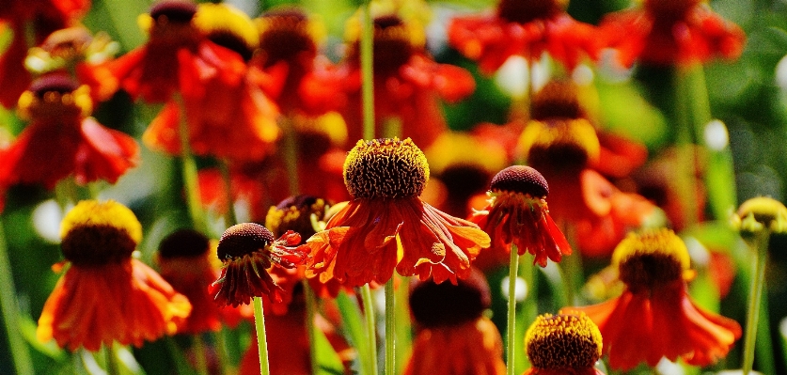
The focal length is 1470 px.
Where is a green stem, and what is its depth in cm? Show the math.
Location: (189, 169)
Endpoints: (178, 94), (200, 231)
Size in pixels = √((200 - 178)² + (231 - 94)²) = 139 px
Physical size ≈ 3.9 cm
Depth = focal length · physical size / size in pixels = 1470 · 3.9 / 139 = 41.2 cm
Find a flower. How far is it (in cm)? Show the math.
Location: (391, 223)
Endpoints: (342, 208), (487, 245)
Size in pixels = √((487 - 342)² + (245 - 208)²) = 150 px
Physical size ≈ 3.0 cm
Depth = focal length · physical size / size in pixels = 1470 · 3.0 / 150 = 29.4 cm
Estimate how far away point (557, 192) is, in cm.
44.7
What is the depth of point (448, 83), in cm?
49.5
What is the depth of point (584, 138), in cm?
46.5
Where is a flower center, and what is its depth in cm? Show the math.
Location: (385, 169)
Endpoints: (344, 170), (428, 168)
Size in pixels = √((428 - 344)² + (170 - 168)²) = 84 px
Physical size ≈ 1.7 cm
Depth = focal length · physical size / size in pixels = 1470 · 1.7 / 84 = 29.8 cm
